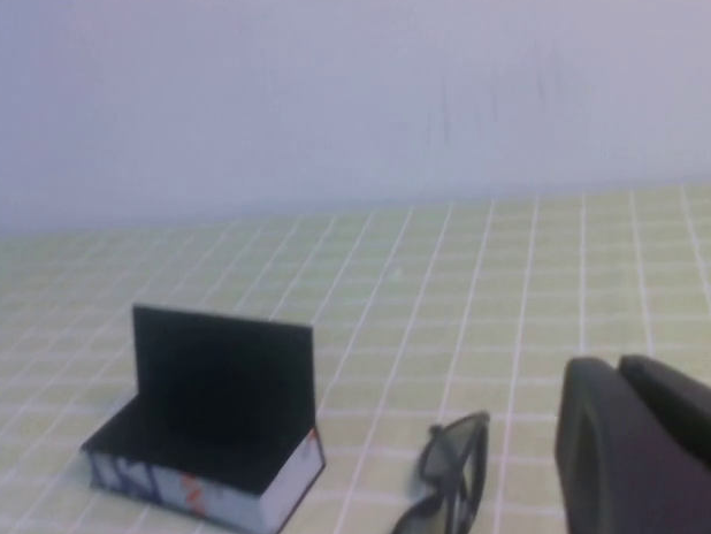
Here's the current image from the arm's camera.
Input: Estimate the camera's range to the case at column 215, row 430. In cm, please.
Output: 49.2
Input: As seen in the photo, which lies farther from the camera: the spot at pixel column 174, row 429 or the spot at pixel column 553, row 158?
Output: spot at pixel column 553, row 158
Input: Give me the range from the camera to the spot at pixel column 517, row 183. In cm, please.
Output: 81.6
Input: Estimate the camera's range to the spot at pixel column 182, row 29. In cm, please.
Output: 82.4
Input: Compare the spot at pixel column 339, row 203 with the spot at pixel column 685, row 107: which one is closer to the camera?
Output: spot at pixel column 685, row 107
